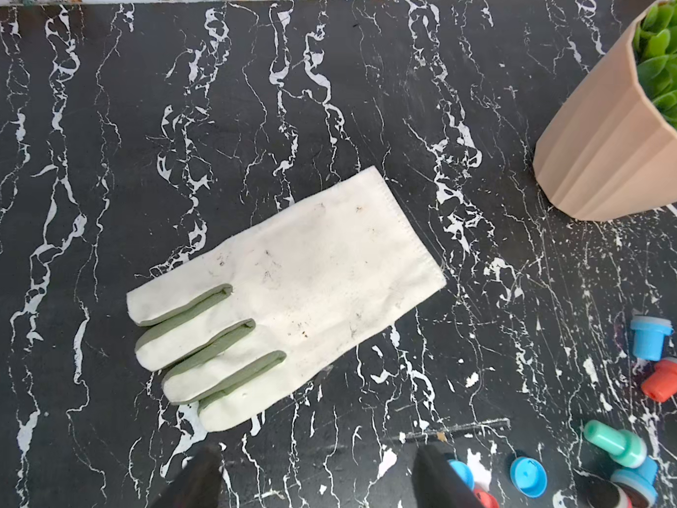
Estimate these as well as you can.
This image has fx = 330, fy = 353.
Operator: Filling the blank in 'the white glove is to the ___ of the potted plant', which word makes it true, right or left? Answer in JSON.
Robot: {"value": "left"}
Operator: To put the potted plant on the opposite side of the blue cap at pixel 528,475 in the camera's view, should it be moved right or left? Answer in JSON.
Robot: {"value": "left"}
Operator: To crop this photo so the blue cap at pixel 528,475 is cut out but the white glove stays in, which side should be trimmed: right or left? Answer in JSON.
Robot: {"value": "right"}
Operator: If pixel rows were numbered from the bottom of the photo upward, which of the potted plant or the blue cap at pixel 528,475 would sit on a higher-numbered row? Answer in JSON.
Robot: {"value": "the potted plant"}
